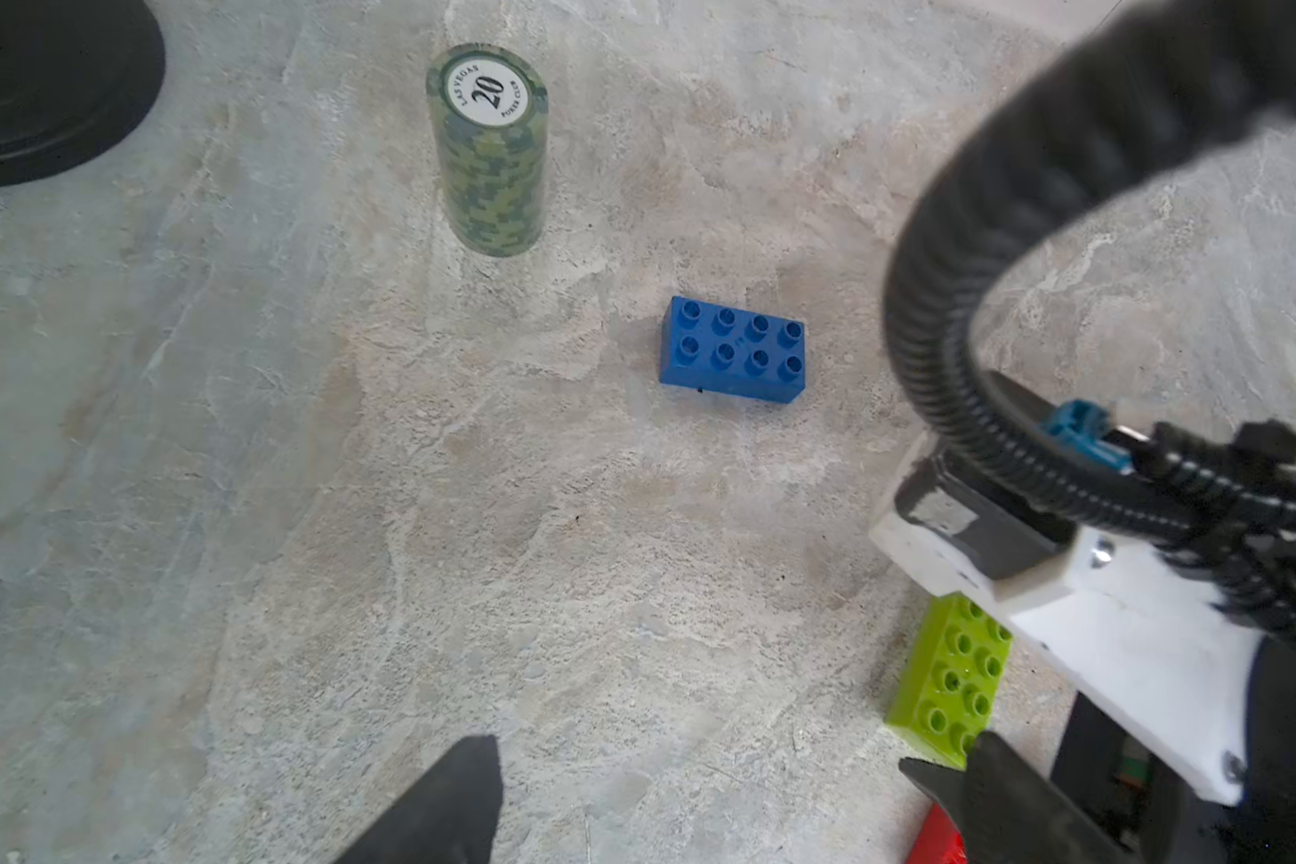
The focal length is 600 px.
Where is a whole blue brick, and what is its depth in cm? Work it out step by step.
Pixel: (734, 348)
Endpoints: (662, 338), (807, 364)
Size in the image = √((807 - 662)² + (364 - 338)²) = 147 px
True size ≈ 6.5 cm
Depth = focal length × true size / size in the image = 600 × 6.5 / 147 = 26.5 cm
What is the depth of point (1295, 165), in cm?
50.8
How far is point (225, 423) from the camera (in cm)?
20.6
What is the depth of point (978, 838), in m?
0.09
